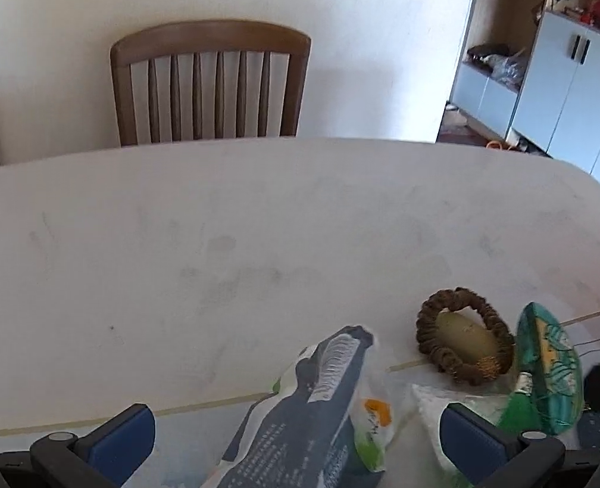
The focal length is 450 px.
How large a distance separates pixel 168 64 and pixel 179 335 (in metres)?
0.863

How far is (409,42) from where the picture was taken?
1.156 m

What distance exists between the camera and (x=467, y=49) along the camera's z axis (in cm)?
277.5

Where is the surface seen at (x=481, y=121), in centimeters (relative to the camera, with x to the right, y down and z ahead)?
(120.8, -84.8, 275.8)

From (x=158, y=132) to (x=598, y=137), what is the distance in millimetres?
2088

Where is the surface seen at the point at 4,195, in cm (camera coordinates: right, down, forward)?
(-27.6, -5.4, 35.2)

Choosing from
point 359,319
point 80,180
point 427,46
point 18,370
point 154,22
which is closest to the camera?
point 18,370

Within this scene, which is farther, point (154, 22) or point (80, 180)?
point (154, 22)

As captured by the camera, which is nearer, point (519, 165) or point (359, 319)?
point (359, 319)

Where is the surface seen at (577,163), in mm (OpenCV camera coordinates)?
(1496, -482, 2061)

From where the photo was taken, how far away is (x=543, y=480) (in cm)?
7.1

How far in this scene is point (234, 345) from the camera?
0.823 feet

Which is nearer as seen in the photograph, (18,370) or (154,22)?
(18,370)

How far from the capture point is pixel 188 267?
29.9 cm

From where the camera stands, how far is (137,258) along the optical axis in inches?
11.87

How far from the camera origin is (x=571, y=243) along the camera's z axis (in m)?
0.398

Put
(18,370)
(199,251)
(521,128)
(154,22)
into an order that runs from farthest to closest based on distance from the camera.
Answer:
(521,128)
(154,22)
(199,251)
(18,370)

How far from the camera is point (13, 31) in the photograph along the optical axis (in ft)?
2.582

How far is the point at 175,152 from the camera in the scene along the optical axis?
0.431 metres

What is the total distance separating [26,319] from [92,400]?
0.271 feet

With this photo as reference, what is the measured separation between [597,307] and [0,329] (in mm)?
459

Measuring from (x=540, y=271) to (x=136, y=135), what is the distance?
2.938 ft

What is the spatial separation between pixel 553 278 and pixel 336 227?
197 millimetres
